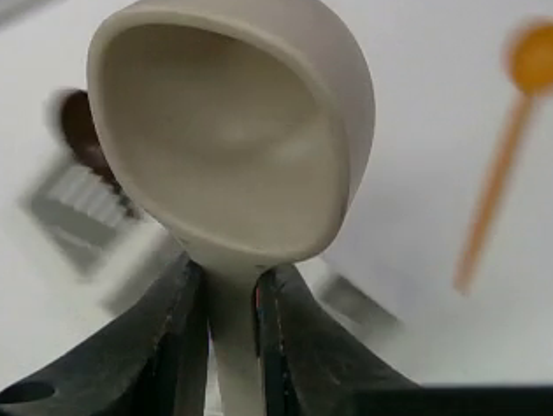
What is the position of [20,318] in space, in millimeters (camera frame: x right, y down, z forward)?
(-195, 84, 526)

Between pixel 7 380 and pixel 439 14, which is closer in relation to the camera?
pixel 439 14

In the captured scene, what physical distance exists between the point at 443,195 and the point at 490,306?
7.2cm

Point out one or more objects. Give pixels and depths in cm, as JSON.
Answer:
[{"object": "beige spoon", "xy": [230, 132], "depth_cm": 12.3}, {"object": "caddy", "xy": [88, 211], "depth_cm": 40.6}]

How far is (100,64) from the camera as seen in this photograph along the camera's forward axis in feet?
0.350

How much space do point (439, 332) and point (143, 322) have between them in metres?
0.326

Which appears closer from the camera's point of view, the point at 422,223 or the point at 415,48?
the point at 422,223

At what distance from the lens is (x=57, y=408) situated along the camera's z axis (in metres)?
0.068

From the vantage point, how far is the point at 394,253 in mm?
426

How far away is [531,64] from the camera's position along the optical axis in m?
0.425

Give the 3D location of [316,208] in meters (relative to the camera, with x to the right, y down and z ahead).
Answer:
(0.007, 0.000, 0.118)

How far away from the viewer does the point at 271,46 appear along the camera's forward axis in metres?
0.102

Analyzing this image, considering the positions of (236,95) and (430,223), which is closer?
(236,95)

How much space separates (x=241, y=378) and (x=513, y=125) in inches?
12.75

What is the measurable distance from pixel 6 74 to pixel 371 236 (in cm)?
37.9

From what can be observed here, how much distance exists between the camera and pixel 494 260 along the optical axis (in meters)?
0.402

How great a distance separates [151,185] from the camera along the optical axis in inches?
4.81

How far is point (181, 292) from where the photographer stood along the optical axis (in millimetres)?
113
